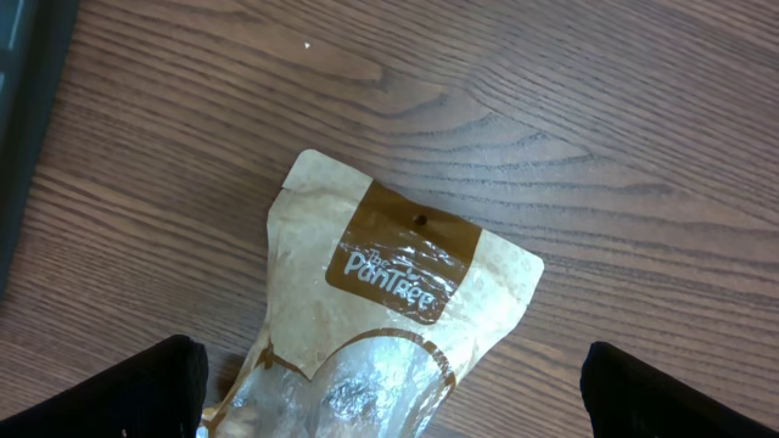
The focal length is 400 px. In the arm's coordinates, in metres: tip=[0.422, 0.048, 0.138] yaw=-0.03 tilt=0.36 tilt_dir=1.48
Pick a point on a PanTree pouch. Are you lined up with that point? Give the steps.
PanTree pouch: at (402, 286)
Going straight down, the gripper lands at: (384, 261)
Offset right in the picture ≈ 0.009 m
Offset up in the picture ≈ -0.015 m
Picture right, in the arm's axes = (cos(yaw), sin(yaw)) = (cos(-0.03), sin(-0.03)) = (1.000, -0.030)
Picture up, in the arm's axes = (-sin(yaw), cos(yaw)) = (0.030, 1.000)
Move = offset right * picture right + offset up * picture up = 0.009 * (1.000, -0.030) + (-0.015) * (0.030, 1.000) = (0.009, -0.015) m
Target = tip + move = (0.422, 0.048) + (0.009, -0.015) = (0.431, 0.033) m
Distance to move = sqrt(0.009^2 + (-0.015)^2) = 0.017 m
Lined up (within 0.02 m)? 0.017 < 0.02, so yes
